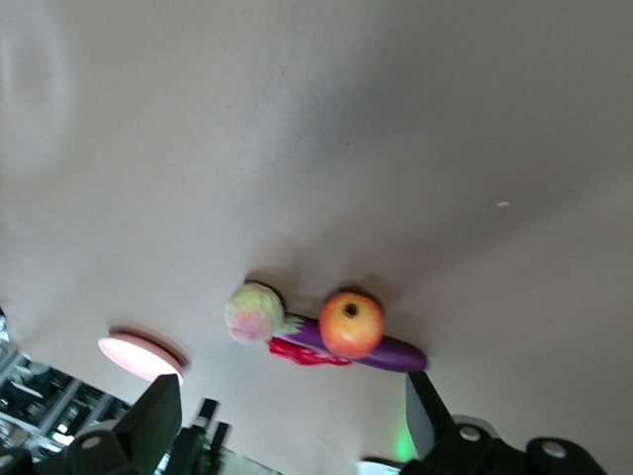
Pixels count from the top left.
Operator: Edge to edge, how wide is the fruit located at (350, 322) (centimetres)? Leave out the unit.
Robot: 7.4
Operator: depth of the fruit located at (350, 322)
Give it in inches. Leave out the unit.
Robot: 16.9
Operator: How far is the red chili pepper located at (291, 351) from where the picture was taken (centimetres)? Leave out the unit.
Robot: 56.2
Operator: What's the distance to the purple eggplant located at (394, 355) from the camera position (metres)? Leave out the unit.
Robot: 0.497
